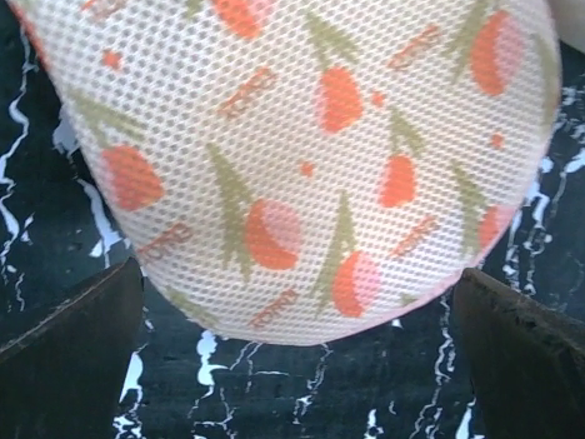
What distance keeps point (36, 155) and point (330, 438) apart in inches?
7.94

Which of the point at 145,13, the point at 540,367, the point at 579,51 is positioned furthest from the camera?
the point at 579,51

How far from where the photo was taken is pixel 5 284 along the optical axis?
0.209m

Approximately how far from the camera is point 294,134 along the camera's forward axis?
18.2 cm

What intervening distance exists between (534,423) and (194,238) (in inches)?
4.62

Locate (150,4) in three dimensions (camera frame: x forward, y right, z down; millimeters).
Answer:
(148, -39, -59)

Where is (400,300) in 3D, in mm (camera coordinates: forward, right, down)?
(226, 45, 34)

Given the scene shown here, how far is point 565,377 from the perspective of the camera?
81mm

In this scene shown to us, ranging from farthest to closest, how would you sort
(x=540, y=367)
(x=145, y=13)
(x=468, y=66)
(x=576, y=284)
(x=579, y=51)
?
(x=576, y=284) > (x=579, y=51) > (x=468, y=66) > (x=145, y=13) > (x=540, y=367)

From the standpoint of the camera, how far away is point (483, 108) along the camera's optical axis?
0.671 ft

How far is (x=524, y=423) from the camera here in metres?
0.096

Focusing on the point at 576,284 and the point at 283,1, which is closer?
the point at 283,1

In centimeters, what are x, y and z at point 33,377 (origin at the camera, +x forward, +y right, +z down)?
(8.9, -4.2, 2.6)

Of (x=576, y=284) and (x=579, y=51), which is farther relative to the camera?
(x=576, y=284)

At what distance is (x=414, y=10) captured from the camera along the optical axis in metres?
0.180

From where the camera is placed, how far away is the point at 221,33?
0.516 ft

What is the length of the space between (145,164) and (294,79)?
0.178 ft

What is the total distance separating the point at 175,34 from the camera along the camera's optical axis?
153mm

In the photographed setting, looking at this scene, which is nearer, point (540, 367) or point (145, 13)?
point (540, 367)

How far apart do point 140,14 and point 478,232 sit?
0.154 m

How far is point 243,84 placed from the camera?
167 millimetres

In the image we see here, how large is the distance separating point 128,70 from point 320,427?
0.209 m

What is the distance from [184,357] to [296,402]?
0.065m
